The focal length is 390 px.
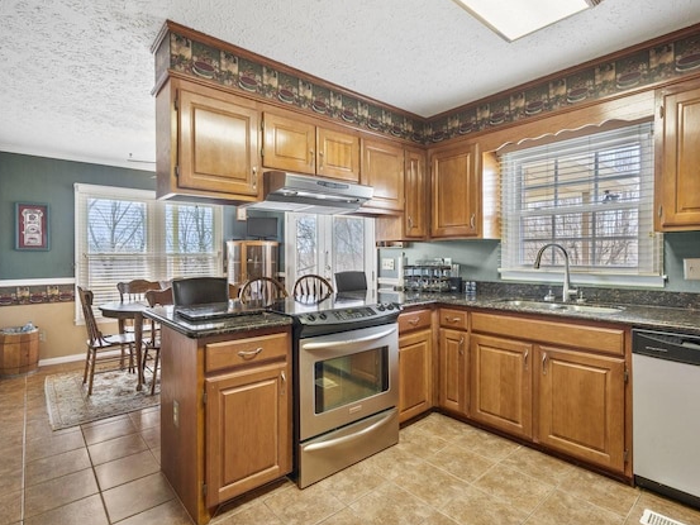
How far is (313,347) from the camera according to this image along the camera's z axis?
84.5 inches

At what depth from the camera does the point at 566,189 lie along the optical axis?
3011mm

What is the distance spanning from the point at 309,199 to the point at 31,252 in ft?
12.4

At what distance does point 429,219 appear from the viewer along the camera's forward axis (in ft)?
11.8

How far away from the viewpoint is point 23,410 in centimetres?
311

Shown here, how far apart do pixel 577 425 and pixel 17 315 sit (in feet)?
17.9

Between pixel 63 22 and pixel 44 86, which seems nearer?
pixel 63 22

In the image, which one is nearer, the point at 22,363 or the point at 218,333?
the point at 218,333

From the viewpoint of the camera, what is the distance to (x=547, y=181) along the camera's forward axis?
3.11m

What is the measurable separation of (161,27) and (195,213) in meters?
3.64

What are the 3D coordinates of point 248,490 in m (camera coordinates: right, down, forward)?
(-0.52, 1.15, 1.95)

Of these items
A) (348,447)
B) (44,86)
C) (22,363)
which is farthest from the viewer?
(22,363)

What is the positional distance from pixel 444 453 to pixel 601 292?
156 cm

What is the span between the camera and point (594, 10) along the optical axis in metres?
2.06

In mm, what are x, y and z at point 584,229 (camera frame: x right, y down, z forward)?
(1718, -243, 2923)

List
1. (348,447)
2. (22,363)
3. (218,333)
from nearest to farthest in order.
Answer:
(218,333), (348,447), (22,363)

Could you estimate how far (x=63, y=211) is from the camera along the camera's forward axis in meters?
4.53

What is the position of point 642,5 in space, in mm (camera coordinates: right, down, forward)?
(1491, -1314, 2035)

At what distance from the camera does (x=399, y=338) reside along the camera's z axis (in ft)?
9.02

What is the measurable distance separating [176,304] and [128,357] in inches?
110

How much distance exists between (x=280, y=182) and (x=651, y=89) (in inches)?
91.2

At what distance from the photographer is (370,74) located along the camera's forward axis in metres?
2.74
